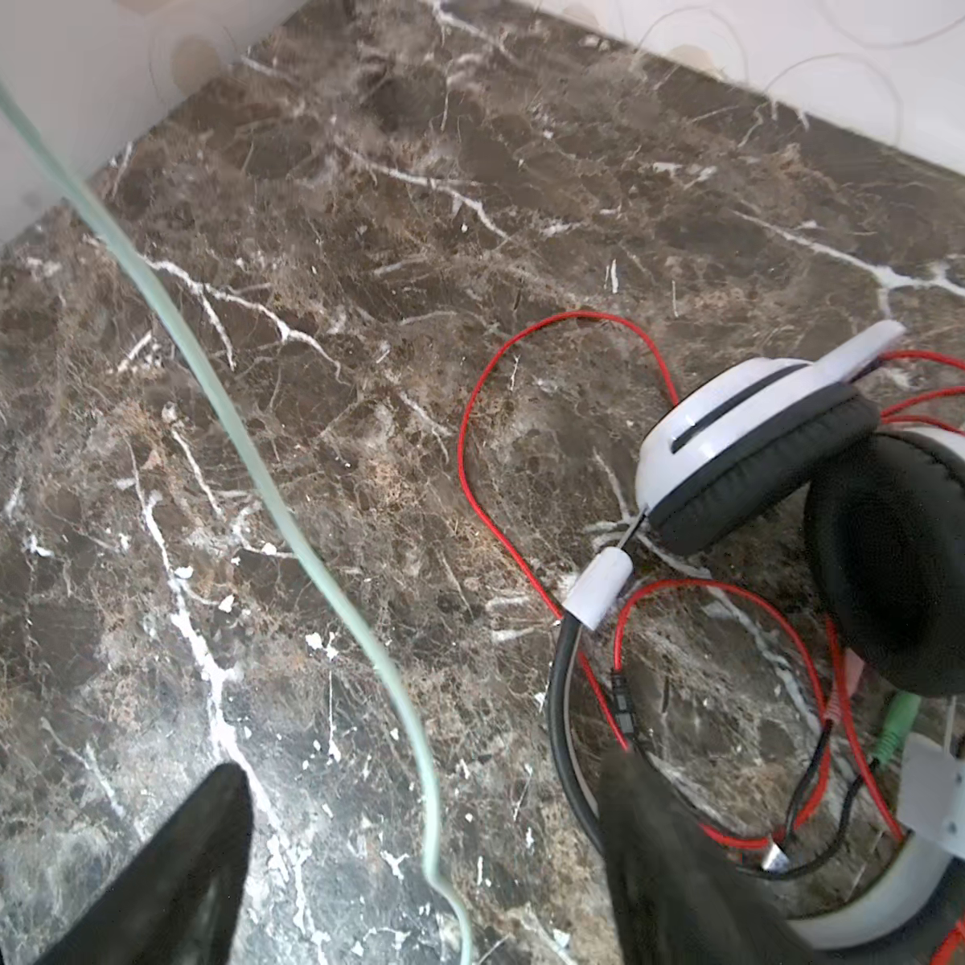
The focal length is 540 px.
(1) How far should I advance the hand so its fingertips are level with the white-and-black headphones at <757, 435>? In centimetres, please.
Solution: 13.2cm
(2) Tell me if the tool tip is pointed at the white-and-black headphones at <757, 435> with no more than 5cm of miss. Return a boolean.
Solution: false
